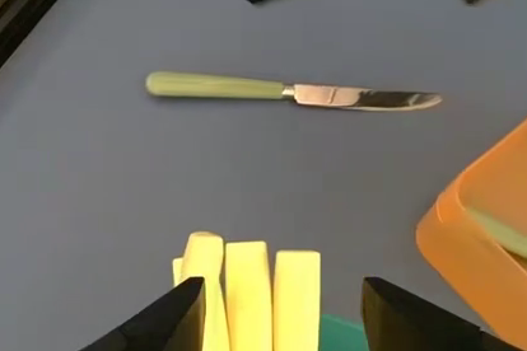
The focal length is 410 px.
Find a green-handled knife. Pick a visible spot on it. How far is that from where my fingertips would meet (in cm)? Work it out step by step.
Where the fingertips would meet: at (282, 293), depth ≈ 11.0 cm
Green-handled knife: at (168, 84), depth ≈ 28.9 cm
Forward = object depth - fingertip depth = 28.9 - 11.0 = 17.9 cm
Right of the fingertips ≈ -6.3 cm
Down from the fingertips ≈ -11.5 cm
Distance = √(forward² + right² + down²) = √(17.9² + (-6.3)² + (-11.5)²) = 22.2 cm
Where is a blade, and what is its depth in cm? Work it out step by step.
Pixel: (315, 96)
Opposite edges: (294, 94), (437, 104)
Apparent size = √((437 - 294)² + (104 - 94)²) = 143 px
Real size ≈ 11.2 cm
Distance = focal length · real size / apparent size = 410 · 11.2 / 143 = 32.1 cm
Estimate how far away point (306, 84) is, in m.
0.308
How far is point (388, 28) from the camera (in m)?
0.339
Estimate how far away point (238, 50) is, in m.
0.319
